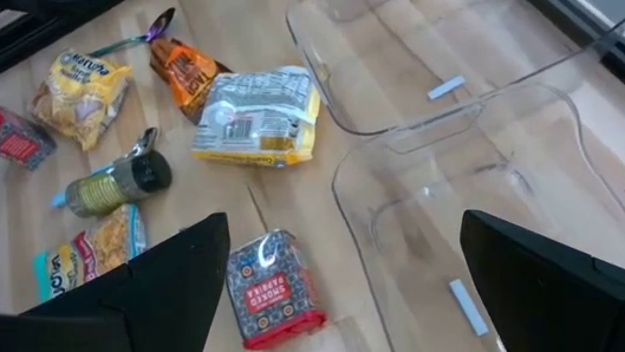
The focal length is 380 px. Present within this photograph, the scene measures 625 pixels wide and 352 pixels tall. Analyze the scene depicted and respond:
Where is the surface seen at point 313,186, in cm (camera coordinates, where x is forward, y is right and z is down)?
(38.9, 0.1, 1.0)

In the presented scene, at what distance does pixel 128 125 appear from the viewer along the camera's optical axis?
489 mm

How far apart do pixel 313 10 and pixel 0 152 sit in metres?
0.418

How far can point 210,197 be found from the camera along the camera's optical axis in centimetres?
41.6

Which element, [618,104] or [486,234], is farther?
[618,104]

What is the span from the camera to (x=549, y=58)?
37.0cm

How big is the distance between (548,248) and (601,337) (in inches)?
0.83

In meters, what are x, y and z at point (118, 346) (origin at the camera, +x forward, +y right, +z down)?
(0.059, -0.029, 0.026)

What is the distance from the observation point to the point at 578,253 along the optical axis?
0.080m

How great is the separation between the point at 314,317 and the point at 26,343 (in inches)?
10.96

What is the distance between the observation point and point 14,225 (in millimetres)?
478

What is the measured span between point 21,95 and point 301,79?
1.498ft

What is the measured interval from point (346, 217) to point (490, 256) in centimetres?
27.0

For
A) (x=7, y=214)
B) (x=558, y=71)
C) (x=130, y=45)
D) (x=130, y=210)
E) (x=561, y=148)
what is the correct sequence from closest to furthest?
1. (x=561, y=148)
2. (x=558, y=71)
3. (x=130, y=210)
4. (x=7, y=214)
5. (x=130, y=45)

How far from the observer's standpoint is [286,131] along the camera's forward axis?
377mm

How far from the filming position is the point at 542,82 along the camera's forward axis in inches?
14.30

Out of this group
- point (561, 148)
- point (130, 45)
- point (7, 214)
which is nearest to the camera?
point (561, 148)

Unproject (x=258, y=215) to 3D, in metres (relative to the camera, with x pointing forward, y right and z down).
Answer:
(0.394, -0.055, 0.040)

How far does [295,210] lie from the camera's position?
1.261 feet

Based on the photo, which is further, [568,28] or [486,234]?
[568,28]

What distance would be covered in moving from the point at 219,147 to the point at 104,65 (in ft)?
0.775

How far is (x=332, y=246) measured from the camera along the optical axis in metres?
0.361

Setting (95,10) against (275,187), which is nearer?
(275,187)
